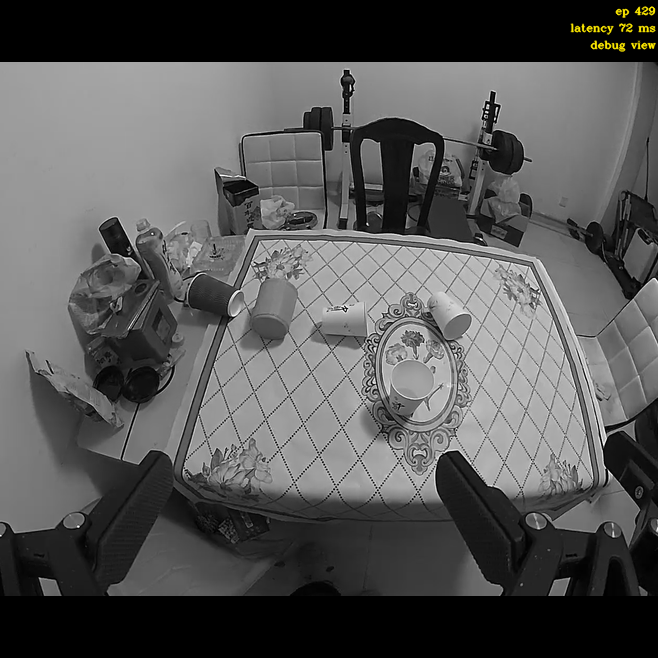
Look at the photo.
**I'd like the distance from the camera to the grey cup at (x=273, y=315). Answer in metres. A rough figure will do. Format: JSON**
{"answer_m": 0.61}

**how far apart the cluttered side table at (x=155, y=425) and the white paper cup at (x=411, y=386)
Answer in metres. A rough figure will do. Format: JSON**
{"answer_m": 0.48}

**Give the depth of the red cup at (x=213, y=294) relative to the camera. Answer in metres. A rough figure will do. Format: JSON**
{"answer_m": 0.66}

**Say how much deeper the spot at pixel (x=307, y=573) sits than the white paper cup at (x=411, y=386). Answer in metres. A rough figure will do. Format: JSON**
{"answer_m": 0.38}

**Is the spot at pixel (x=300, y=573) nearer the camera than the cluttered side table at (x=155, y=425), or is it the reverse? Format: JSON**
{"answer": "cluttered side table at (x=155, y=425)"}

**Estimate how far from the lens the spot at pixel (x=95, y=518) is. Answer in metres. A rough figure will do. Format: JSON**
{"answer_m": 0.06}

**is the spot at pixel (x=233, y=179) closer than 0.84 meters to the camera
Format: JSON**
{"answer": false}

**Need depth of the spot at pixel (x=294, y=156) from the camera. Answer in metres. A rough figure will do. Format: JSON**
{"answer_m": 1.38}

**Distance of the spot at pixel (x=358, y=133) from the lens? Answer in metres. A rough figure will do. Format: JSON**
{"answer_m": 1.17}

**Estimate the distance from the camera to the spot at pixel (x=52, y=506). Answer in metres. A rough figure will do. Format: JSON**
{"answer_m": 0.40}

